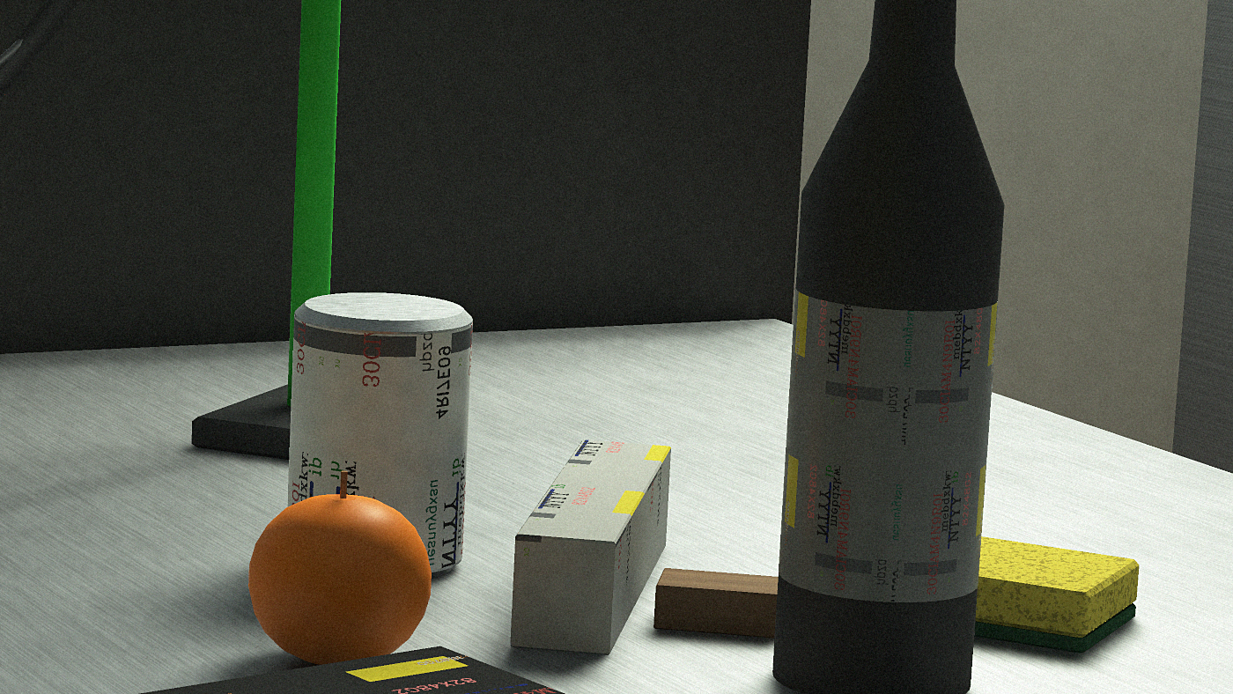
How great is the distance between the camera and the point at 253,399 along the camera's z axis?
6.040ft

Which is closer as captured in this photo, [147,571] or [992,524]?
[147,571]

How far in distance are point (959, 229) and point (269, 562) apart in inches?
11.17

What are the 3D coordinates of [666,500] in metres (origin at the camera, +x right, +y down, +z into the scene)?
(0.022, 0.066, 1.630)

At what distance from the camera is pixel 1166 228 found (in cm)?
481.5

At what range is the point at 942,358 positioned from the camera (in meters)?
1.388

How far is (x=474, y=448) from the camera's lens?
182.6 cm

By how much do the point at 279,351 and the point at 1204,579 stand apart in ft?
2.004

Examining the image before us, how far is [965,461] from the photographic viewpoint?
1404mm

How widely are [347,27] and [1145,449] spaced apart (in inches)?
19.62

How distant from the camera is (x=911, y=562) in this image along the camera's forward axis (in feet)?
4.591

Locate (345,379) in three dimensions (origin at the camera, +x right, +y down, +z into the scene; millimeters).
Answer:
(-110, 13, 1537)

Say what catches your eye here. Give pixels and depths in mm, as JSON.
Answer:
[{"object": "block", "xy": [716, 602], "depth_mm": 1498}]

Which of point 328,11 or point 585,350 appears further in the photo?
point 585,350

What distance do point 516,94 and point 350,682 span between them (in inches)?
33.09

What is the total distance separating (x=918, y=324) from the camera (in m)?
1.383

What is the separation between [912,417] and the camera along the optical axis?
54.69 inches

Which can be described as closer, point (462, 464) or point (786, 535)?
point (786, 535)
